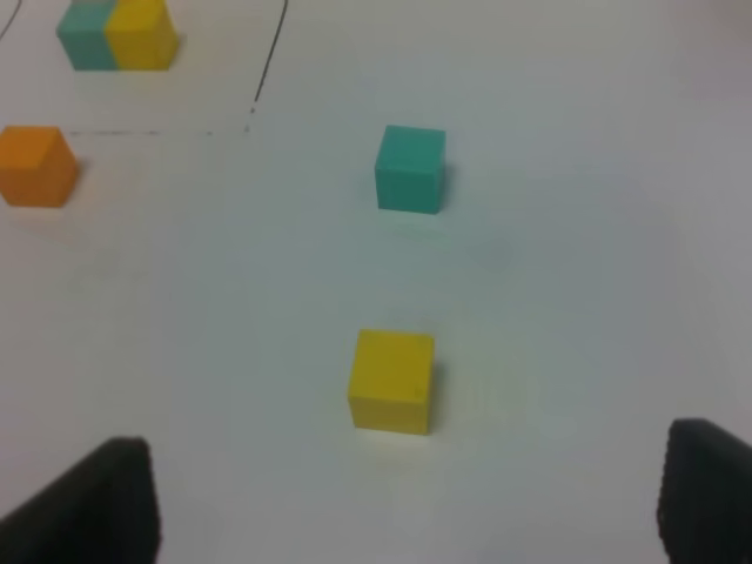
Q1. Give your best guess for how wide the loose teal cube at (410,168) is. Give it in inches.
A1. 1.6 inches

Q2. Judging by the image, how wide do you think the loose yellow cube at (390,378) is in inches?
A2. 1.5 inches

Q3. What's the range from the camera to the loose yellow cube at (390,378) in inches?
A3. 12.6 inches

